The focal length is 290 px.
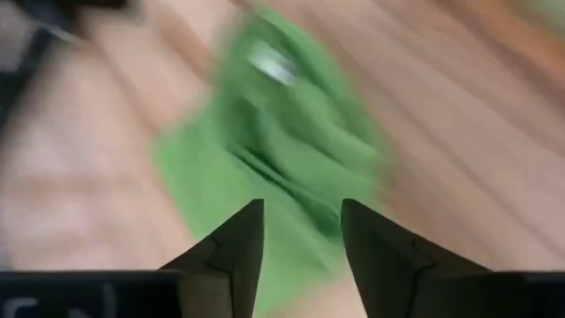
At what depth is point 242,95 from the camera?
243mm

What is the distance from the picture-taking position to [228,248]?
0.067 meters

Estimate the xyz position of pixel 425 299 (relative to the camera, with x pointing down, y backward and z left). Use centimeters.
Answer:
(2.8, -5.7, -2.9)

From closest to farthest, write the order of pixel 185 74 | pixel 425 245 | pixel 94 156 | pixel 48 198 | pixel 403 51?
pixel 425 245 → pixel 403 51 → pixel 185 74 → pixel 94 156 → pixel 48 198

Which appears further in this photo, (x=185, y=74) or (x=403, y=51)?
(x=185, y=74)

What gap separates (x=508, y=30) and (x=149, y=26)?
1.026ft

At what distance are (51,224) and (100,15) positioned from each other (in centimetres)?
26.6

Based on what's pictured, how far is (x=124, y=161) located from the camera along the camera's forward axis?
30.3 cm

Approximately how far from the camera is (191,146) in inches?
10.38

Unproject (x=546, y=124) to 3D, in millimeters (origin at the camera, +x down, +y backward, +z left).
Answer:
(-21, -157, -148)

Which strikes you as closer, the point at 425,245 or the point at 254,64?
the point at 425,245

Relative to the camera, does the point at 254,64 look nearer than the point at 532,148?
No

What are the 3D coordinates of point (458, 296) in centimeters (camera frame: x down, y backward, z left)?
(2.3, -4.8, -3.0)

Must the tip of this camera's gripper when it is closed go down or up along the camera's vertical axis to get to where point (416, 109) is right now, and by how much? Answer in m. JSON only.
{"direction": "up", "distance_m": 0.052}

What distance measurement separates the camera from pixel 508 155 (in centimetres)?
16.3

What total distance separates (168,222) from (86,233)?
0.131 meters

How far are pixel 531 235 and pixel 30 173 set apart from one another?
0.536 metres

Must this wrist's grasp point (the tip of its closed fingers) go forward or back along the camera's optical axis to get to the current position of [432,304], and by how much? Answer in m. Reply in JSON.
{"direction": "back", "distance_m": 0.054}

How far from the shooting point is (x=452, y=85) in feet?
0.583

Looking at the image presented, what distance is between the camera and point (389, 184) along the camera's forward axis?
0.617 ft

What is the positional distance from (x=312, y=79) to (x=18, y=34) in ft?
1.372

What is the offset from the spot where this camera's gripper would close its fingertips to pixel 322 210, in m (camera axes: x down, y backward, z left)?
(0.017, -0.096, -0.019)

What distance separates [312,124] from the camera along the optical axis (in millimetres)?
214

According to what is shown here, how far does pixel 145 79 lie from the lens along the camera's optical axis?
298 millimetres

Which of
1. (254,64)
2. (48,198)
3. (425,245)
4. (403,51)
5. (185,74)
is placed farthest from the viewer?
(48,198)

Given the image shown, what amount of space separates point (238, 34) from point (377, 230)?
0.224 meters

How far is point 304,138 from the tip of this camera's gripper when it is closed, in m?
0.114
